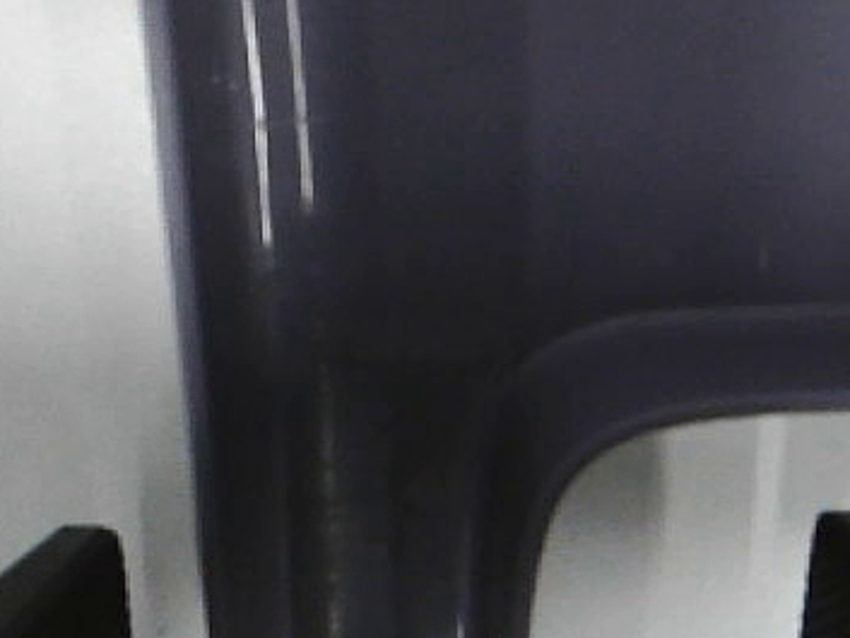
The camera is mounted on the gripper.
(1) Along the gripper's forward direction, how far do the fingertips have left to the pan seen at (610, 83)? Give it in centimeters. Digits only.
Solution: 1.9
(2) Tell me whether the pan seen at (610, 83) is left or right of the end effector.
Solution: right
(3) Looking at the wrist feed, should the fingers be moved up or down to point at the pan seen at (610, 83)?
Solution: up
